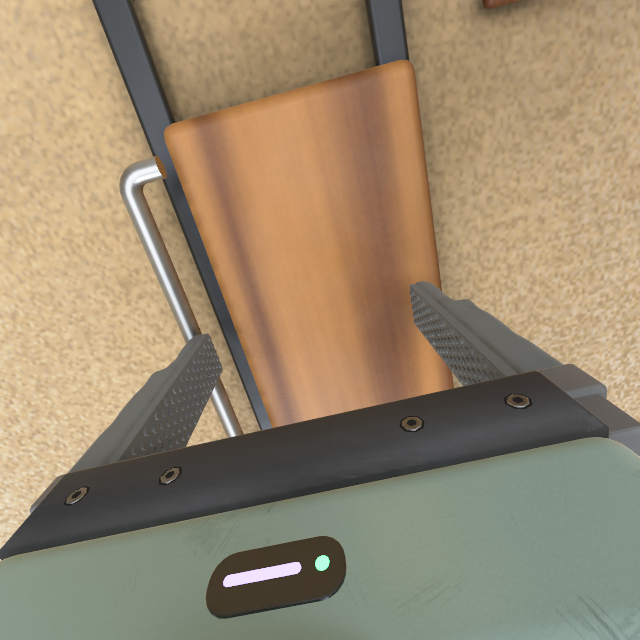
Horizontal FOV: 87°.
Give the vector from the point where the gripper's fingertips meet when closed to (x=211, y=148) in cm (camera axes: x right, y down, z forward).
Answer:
(-5.0, -9.0, -1.8)

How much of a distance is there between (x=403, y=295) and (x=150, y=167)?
0.483 ft

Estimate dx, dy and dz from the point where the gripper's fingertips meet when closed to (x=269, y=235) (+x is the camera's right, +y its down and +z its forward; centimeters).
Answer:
(-2.3, -5.1, -0.2)

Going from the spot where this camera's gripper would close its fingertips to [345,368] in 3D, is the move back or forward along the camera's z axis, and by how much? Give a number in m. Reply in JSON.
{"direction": "forward", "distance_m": 0.031}

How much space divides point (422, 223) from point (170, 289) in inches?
5.54

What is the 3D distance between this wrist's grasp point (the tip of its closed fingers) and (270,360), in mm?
42

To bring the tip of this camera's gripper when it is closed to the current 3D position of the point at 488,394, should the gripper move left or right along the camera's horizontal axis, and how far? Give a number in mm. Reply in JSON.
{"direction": "right", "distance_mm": 39}

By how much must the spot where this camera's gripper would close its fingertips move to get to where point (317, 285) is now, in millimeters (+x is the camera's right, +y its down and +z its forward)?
(3, -25, 10)

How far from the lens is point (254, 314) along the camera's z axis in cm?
19.9

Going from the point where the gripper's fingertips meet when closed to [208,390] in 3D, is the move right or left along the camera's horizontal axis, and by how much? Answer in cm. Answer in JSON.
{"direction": "left", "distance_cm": 5.1}

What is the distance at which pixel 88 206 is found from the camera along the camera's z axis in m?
0.200

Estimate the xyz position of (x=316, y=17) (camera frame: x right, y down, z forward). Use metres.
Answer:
(-0.002, -0.158, 0.176)

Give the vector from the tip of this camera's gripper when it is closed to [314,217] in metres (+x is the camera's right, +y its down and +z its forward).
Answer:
(0.001, -0.060, -0.003)

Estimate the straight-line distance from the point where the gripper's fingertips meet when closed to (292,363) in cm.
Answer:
3.8

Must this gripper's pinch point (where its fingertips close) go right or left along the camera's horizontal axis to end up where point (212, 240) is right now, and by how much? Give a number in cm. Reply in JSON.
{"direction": "left", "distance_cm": 5.4}

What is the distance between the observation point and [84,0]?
167mm

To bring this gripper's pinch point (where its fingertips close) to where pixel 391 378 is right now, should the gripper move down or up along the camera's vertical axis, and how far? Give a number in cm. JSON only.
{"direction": "down", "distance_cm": 3.4}

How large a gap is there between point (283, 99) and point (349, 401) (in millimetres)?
177

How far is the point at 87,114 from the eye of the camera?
0.604ft

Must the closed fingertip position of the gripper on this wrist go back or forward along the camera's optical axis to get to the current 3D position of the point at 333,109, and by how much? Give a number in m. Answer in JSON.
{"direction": "back", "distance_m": 0.021}
